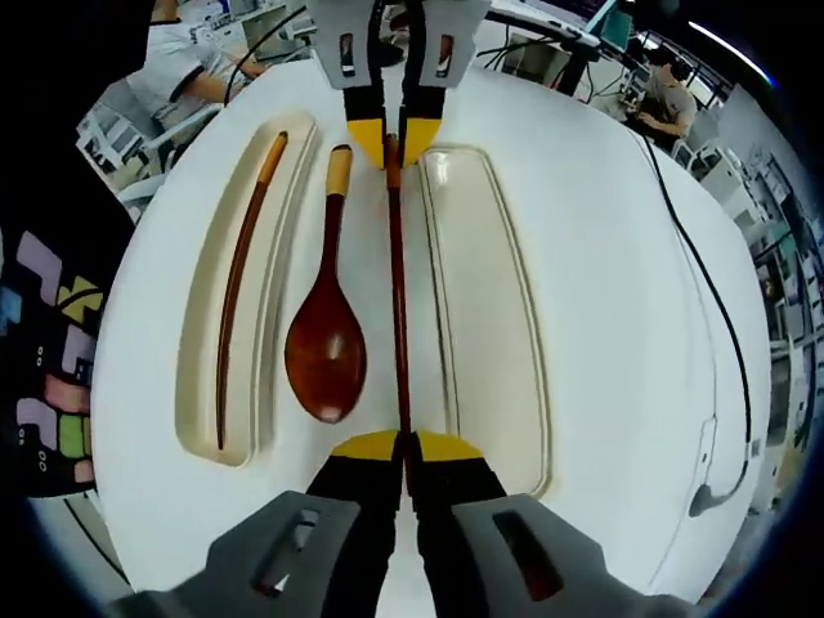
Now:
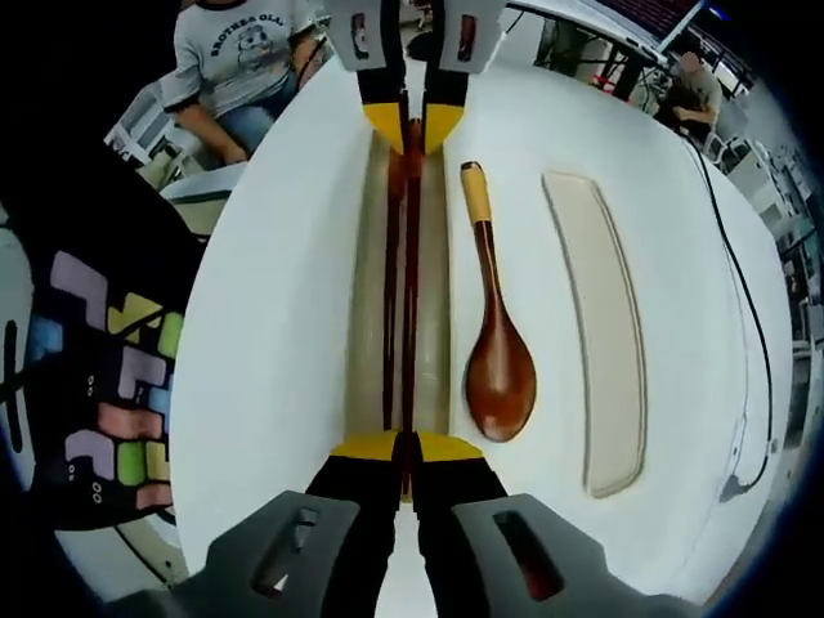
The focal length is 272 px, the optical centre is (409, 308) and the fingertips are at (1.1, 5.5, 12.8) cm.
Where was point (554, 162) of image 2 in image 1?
[441, 137]
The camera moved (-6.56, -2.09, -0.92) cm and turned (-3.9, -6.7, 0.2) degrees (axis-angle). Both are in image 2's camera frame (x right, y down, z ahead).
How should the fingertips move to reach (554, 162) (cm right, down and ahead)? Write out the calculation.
Same point in image 1: (441, 137)
Lens distortion: too large to triangulate
Depth ≈ 17.7 cm
Right of the camera ≈ 11.9 cm
Down from the camera ≈ -12.0 cm
From the fingertips = (right, down, depth) − fingertips = (11.9, -12.0, 17.7) − (1.1, 5.5, 12.8) = (10.8, -17.5, 4.9) cm
Between the fingers? no
